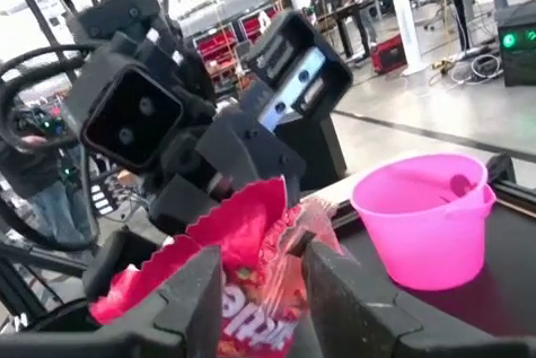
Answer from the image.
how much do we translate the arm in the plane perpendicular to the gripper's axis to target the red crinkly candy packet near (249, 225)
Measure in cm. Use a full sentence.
The end effector points straight at the red crinkly candy packet near (249, 225) after shifting 0.5 centimetres to the left and 1.1 centimetres up.

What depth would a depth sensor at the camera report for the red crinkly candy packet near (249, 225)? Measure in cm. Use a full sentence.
The distance from the camera to the red crinkly candy packet near (249, 225) is 10.7 centimetres.

